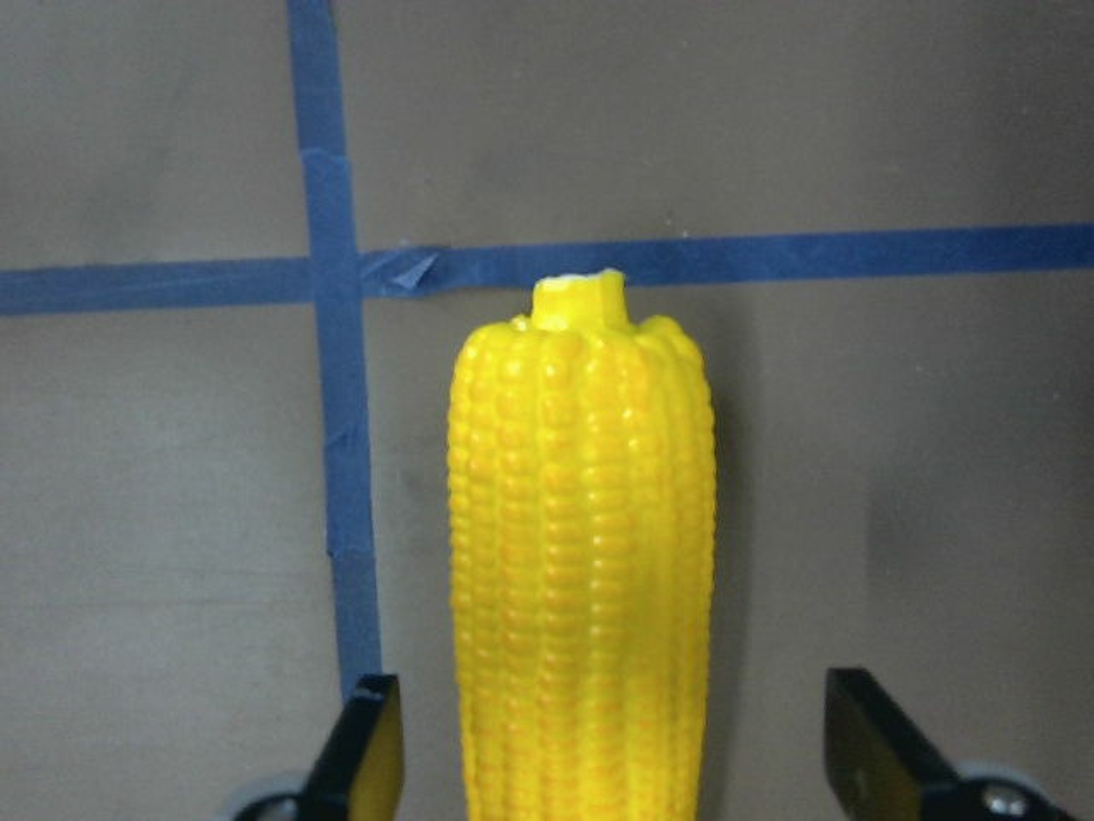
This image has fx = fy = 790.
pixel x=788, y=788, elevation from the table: 0 mm
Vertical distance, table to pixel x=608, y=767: 42 mm
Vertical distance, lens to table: 175 mm
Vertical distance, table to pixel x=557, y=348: 38 mm
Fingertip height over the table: 25 mm
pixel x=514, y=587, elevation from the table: 40 mm
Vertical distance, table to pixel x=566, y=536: 42 mm
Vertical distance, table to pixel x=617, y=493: 42 mm
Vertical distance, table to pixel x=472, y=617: 32 mm
